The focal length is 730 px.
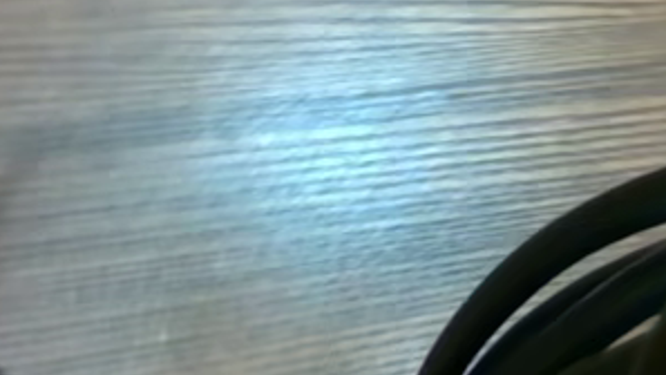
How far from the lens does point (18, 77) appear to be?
21.7 centimetres

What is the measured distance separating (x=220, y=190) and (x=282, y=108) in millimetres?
30

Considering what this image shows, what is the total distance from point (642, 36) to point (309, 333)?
0.150m

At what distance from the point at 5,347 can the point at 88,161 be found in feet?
0.173

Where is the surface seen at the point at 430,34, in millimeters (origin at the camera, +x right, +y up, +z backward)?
(31, 49, -231)

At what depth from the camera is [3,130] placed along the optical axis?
21.4 cm

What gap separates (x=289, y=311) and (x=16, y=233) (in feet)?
0.244

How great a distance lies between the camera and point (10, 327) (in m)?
0.207

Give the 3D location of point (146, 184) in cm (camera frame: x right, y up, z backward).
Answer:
(-5.0, 0.1, -21.6)

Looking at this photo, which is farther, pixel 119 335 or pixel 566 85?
pixel 566 85

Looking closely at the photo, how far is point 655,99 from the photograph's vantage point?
0.774ft

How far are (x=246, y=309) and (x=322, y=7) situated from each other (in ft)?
0.307

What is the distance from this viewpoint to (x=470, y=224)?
0.732ft

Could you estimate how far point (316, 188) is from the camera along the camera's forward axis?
0.220 metres

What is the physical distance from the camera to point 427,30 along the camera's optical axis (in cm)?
23.1

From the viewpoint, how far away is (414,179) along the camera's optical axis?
223mm

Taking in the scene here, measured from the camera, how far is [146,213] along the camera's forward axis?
0.215 metres

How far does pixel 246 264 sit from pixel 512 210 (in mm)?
82

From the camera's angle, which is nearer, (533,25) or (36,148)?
(36,148)

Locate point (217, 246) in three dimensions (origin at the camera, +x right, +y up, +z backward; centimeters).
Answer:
(-3.1, -1.7, -21.5)
